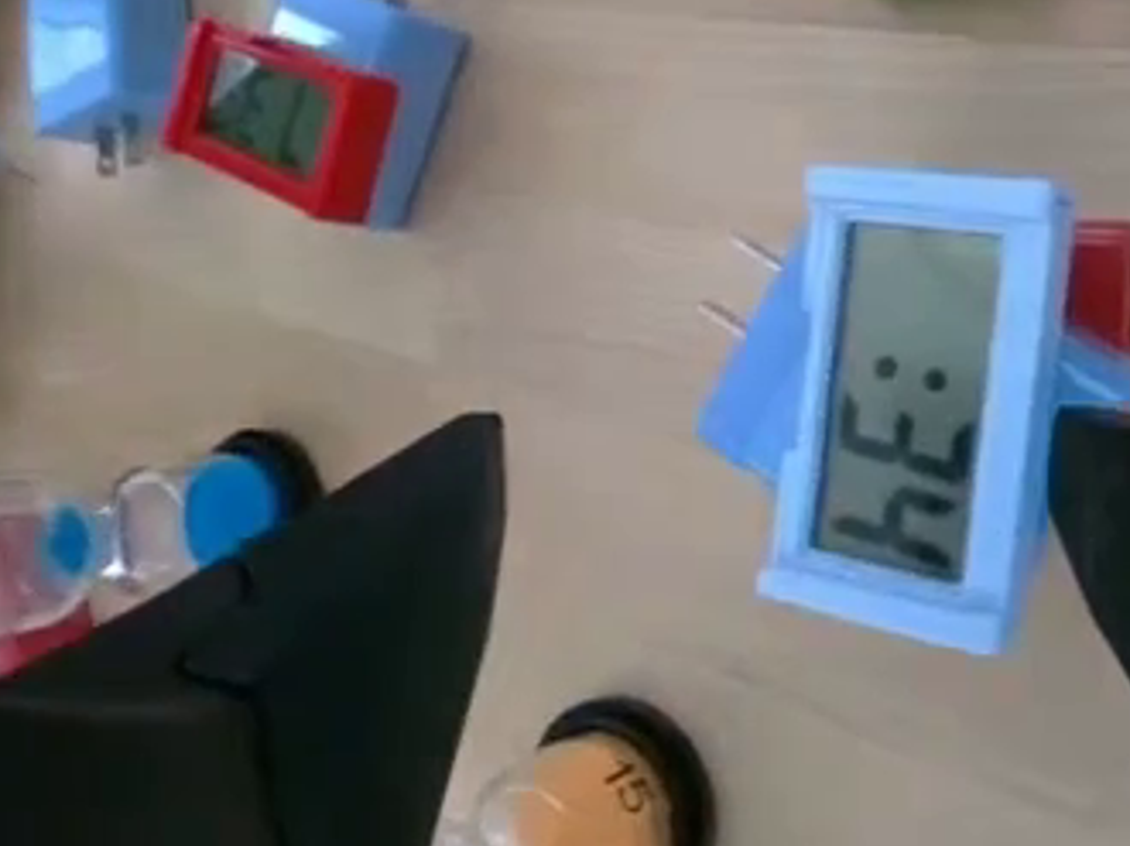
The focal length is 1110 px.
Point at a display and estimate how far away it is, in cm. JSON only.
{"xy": [892, 515], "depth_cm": 15.2}
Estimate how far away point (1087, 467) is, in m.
0.101
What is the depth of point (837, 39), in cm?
23.2
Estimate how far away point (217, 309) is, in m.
0.328
